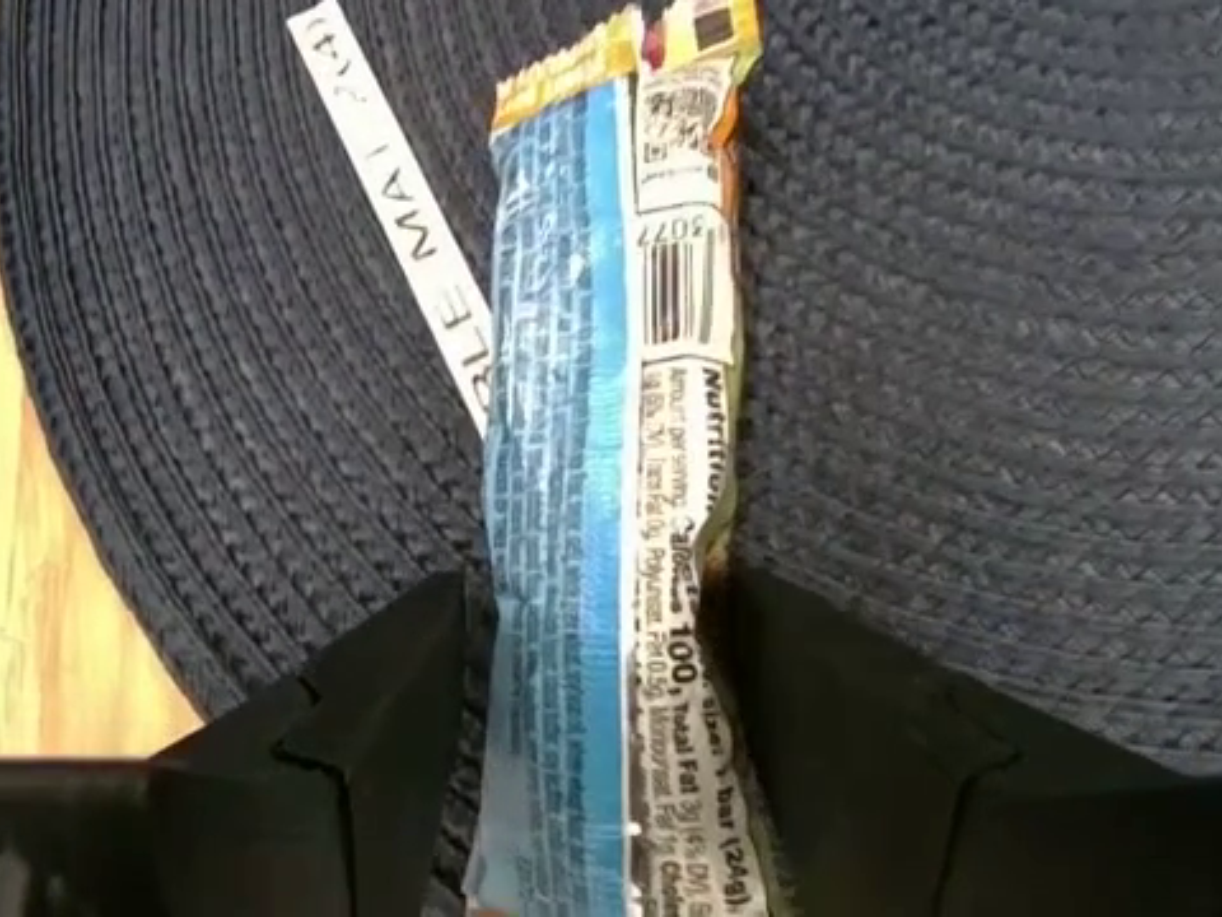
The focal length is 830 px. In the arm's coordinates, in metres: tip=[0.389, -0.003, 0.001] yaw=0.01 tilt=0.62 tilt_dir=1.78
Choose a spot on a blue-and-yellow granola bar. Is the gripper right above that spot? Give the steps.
Blue-and-yellow granola bar: pixel (596, 436)
Where the gripper would land: (601, 611)
Error right in the image ≈ 0.000 m
Error up in the image ≈ 0.022 m
Image right, in the arm's axes = (cos(yaw), sin(yaw)) = (cos(0.01), sin(0.01)) = (1.000, 0.010)
Image up, in the arm's axes = (-sin(yaw), cos(yaw)) = (-0.010, 1.000)
Move = error right * image right + error up * image up = 0.000 * (1.000, 0.010) + 0.022 * (-0.010, 1.000) = (0.000, 0.022) m
Goal = tip + move = (0.389, -0.003) + (0.000, 0.022) = (0.389, 0.019) m
Distance to move = sqrt(0.000^2 + 0.022^2) = 0.022 m
Lined up (within 0.02 m)? 0.022 >= 0.02, so no
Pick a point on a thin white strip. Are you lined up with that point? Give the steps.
Thin white strip: pixel (408, 217)
Where the gripper would land: (601, 611)
Error right in the image ≈ -0.029 m
Error up in the image ≈ 0.063 m
Image right, in the arm's axes = (cos(yaw), sin(yaw)) = (cos(0.01), sin(0.01)) = (1.000, 0.010)
Image up, in the arm's axes = (-sin(yaw), cos(yaw)) = (-0.010, 1.000)
Move = error right * image right + error up * image up = -0.029 * (1.000, 0.010) + 0.063 * (-0.010, 1.000) = (-0.030, 0.063) m
Goal = tip + move = (0.389, -0.003) + (-0.030, 0.063) = (0.359, 0.060) m
Distance to move = sqrt((-0.030)^2 + 0.063^2) = 0.070 m
Lined up (within 0.02 m)? 0.070 >= 0.02, so no
